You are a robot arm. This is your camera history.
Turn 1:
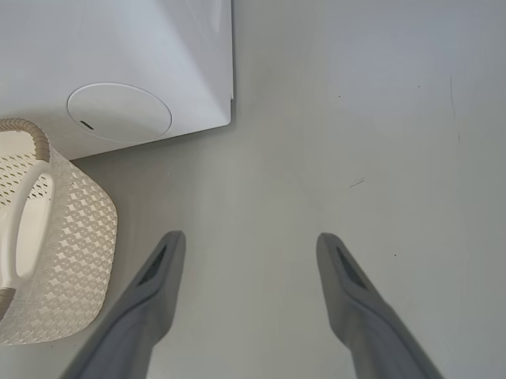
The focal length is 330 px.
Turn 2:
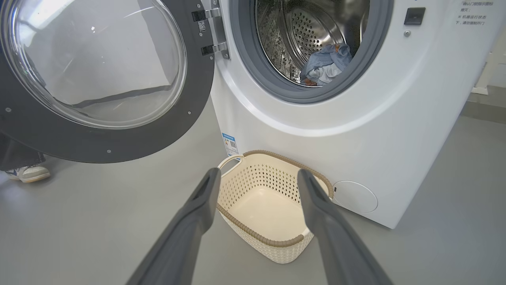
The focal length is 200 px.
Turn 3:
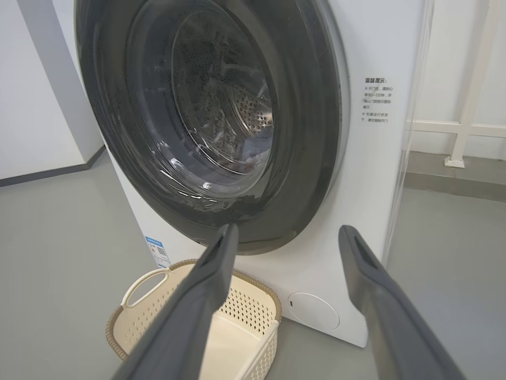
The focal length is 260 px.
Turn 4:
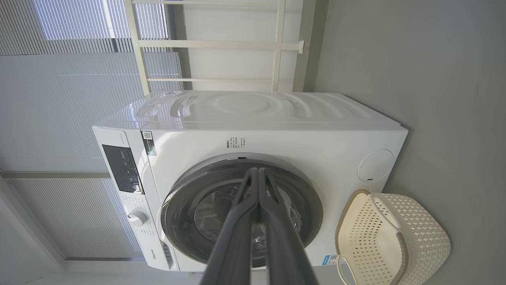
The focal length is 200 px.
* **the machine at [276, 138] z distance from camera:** 0.467 metres
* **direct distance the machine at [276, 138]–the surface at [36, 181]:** 2.059 metres
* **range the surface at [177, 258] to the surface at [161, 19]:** 1.131 metres
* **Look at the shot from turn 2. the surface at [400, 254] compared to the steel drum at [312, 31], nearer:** the surface at [400, 254]
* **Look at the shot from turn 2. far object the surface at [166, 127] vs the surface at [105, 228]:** the surface at [105, 228]
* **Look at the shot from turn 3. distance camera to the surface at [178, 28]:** 0.417 metres
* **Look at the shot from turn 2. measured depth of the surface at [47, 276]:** 0.483 metres
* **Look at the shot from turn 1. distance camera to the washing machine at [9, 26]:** 0.230 metres
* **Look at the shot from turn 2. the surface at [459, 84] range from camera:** 0.243 metres
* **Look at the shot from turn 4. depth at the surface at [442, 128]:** 0.416 metres
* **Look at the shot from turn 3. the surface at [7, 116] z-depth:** 1.509 metres
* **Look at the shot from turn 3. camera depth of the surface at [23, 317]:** 0.674 metres
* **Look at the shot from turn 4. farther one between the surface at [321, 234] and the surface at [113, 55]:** the surface at [113, 55]
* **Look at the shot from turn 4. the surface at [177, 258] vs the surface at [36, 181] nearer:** the surface at [177, 258]
